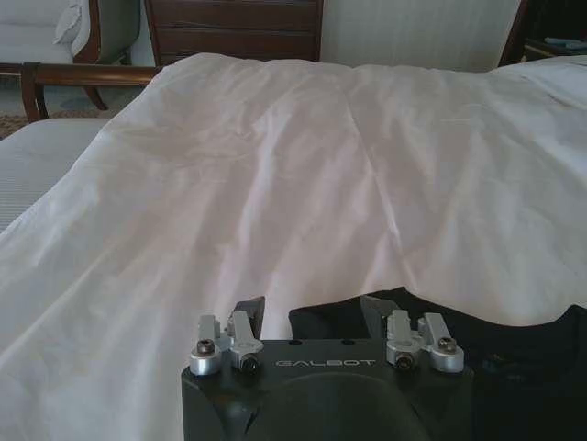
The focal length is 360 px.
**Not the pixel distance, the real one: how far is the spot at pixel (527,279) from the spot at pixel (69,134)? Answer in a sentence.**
In the real scene, the spot at pixel (527,279) and the spot at pixel (69,134) are separated by 115.9 cm, point to point.

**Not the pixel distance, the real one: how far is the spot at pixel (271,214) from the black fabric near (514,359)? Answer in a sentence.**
In the real scene, the spot at pixel (271,214) and the black fabric near (514,359) are separated by 30.3 cm, point to point.

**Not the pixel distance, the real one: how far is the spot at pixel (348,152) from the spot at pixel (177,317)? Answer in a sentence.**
In the real scene, the spot at pixel (348,152) and the spot at pixel (177,317) are separated by 39.1 cm, point to point.

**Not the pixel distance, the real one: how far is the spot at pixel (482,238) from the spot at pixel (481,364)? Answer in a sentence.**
In the real scene, the spot at pixel (482,238) and the spot at pixel (481,364) are separated by 19.5 cm, point to point.

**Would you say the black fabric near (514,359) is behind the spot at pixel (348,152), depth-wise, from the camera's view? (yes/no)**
no

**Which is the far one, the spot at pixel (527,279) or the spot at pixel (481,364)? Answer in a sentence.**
Depth comparison of the spot at pixel (527,279) and the spot at pixel (481,364): the farther is the spot at pixel (527,279).

